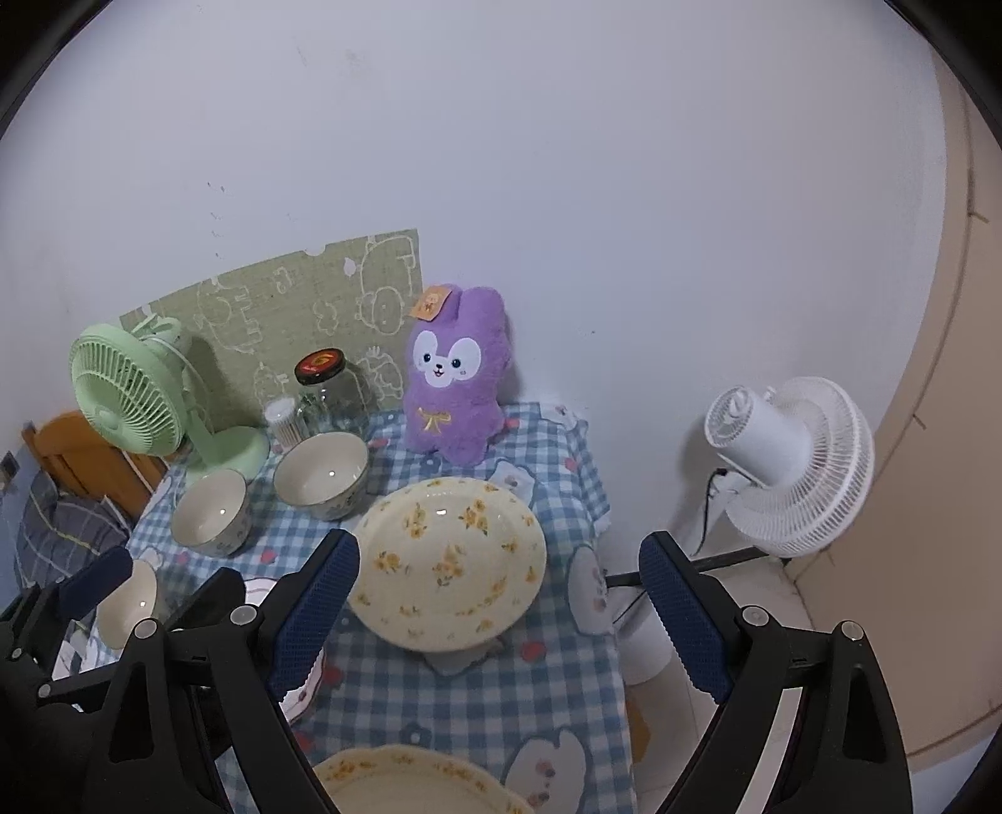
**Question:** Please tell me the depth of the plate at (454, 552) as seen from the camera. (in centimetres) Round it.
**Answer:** Roughly 40 centimetres.

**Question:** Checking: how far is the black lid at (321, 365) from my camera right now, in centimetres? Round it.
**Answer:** Roughly 46 centimetres.

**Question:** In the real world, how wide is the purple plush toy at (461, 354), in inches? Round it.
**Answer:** Roughly 4 inches.

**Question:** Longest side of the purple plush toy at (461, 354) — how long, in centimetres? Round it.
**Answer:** Roughly 22 centimetres.

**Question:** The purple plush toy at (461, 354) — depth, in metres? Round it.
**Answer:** Roughly 0.44 metres.

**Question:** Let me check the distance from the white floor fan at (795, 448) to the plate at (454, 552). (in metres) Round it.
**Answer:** Roughly 0.47 metres.

